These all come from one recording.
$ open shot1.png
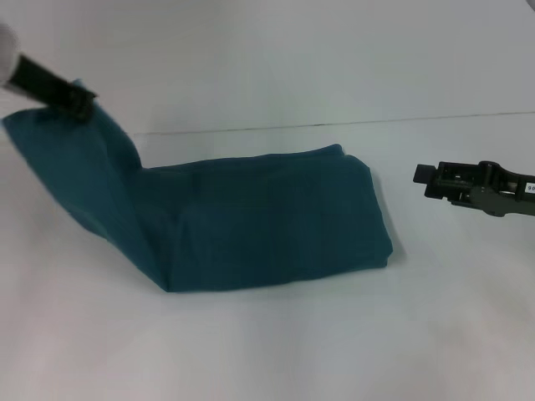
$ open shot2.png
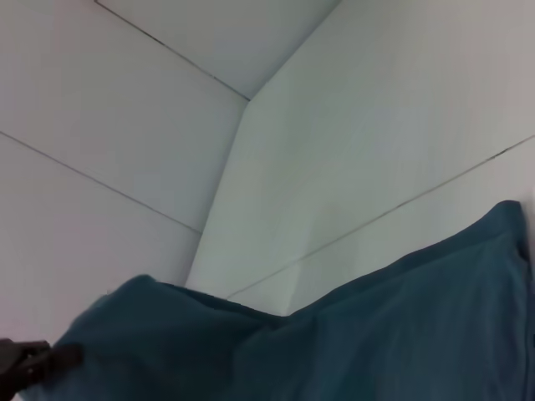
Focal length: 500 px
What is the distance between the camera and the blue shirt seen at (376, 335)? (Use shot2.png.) approximately 42.4 cm
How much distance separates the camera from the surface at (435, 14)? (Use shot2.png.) approximately 62.6 cm
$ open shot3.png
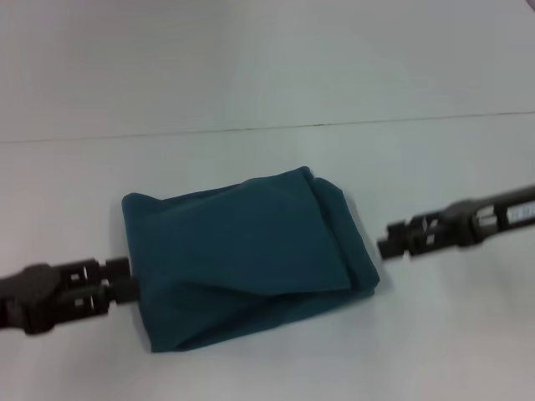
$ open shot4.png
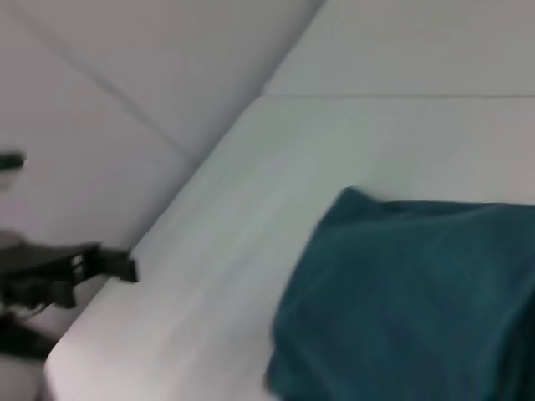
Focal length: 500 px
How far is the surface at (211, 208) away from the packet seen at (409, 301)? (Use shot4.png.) approximately 40.2 cm
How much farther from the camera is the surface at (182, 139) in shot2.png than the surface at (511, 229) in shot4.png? 69.5 cm
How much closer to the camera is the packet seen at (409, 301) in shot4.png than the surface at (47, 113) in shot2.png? 53.3 cm
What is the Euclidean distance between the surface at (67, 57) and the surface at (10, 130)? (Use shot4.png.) approximately 13.7 cm
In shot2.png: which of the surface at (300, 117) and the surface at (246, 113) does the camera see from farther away the surface at (246, 113)
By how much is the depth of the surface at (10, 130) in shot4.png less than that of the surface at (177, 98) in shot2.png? 34.7 cm
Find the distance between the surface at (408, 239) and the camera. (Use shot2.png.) approximately 45.5 cm
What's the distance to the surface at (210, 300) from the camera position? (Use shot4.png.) approximately 61.8 cm
